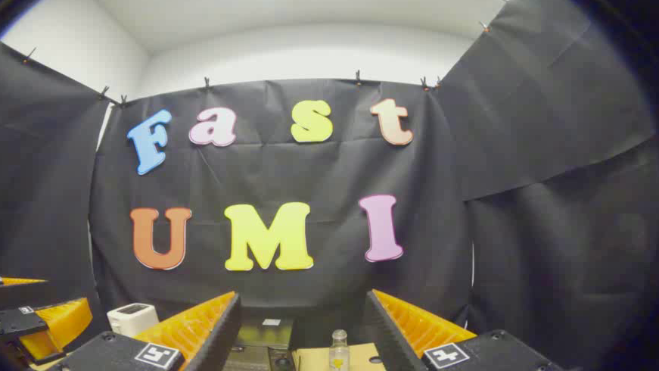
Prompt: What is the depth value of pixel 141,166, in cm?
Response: 90

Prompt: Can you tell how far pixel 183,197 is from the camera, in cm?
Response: 92

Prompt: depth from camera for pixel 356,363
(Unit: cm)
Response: 59

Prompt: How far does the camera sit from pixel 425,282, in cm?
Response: 90

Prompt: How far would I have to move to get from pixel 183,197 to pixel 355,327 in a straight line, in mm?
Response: 970

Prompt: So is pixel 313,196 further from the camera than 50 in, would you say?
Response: nope

